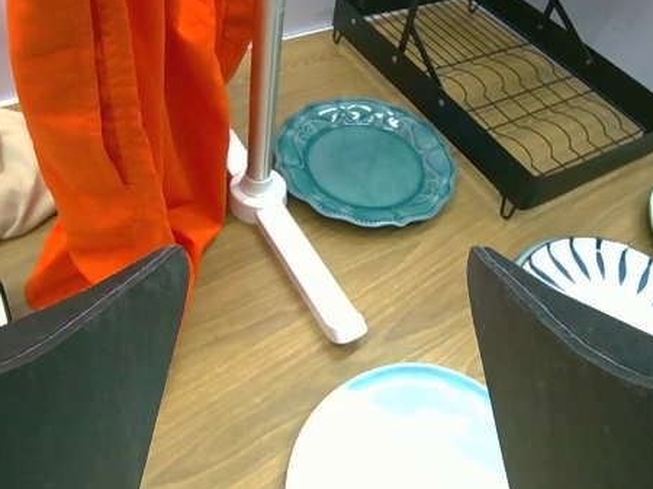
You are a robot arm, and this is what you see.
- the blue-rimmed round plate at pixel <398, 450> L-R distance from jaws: right by 44 millimeters
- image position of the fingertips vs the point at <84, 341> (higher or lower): higher
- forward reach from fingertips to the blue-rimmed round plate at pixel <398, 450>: 42 millimeters
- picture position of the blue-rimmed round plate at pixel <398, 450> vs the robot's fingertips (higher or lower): lower
